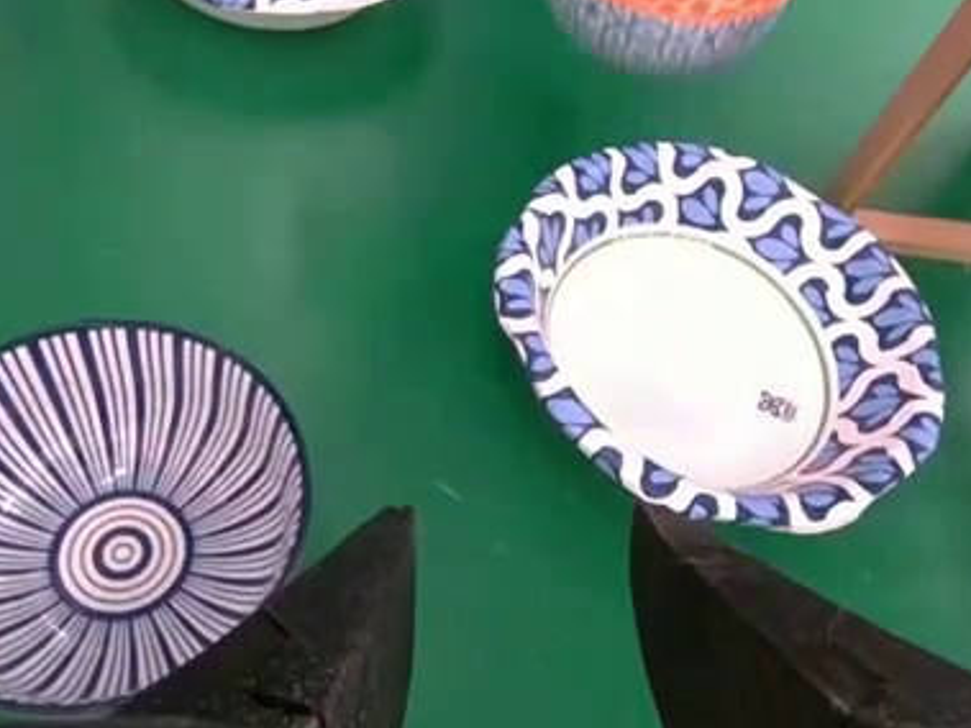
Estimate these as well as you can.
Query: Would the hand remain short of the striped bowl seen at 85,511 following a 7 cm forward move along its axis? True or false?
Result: true
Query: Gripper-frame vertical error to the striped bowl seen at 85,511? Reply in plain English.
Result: For the arm to point straight at the striped bowl seen at 85,511, its up/down shift in the end effector's frame is 2.8 in down.
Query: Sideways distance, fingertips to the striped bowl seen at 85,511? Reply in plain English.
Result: Compared with the fingertips, the striped bowl seen at 85,511 sits off to the side by 5.4 in to the left.
